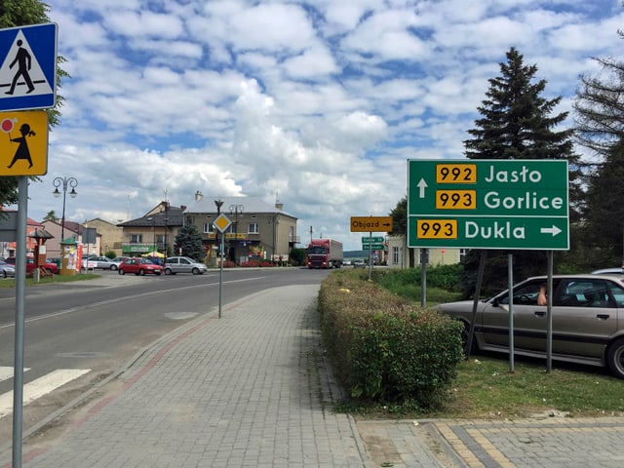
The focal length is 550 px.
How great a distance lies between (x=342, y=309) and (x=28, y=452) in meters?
4.07

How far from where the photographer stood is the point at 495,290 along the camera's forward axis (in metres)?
20.3

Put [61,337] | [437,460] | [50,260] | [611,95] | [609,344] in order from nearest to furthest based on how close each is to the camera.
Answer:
[437,460]
[609,344]
[61,337]
[611,95]
[50,260]

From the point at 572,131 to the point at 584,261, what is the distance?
7.22 metres

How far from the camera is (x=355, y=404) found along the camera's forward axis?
19.8 ft

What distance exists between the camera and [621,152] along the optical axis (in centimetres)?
2139

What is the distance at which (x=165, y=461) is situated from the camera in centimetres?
450

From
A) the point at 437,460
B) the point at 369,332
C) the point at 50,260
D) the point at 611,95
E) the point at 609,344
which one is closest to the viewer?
the point at 437,460

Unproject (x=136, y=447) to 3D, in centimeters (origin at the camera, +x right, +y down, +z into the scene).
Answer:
(-155, 188, 486)

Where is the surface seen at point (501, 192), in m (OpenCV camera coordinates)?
(2.97, -0.65, 8.65)

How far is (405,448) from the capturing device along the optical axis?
485cm

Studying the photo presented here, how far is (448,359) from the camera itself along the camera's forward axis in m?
5.84

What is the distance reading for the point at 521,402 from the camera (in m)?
6.38

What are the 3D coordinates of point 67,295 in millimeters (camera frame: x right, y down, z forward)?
(-10728, 2719, 24219)

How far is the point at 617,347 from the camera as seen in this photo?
7.60 m

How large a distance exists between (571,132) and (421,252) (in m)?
14.9

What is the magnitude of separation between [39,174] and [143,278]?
40.8m

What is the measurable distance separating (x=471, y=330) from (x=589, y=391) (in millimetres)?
2294

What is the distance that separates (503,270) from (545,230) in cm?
1224

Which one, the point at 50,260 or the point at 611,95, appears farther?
the point at 50,260

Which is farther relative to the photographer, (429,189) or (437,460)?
(429,189)

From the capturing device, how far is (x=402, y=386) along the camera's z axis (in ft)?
19.3
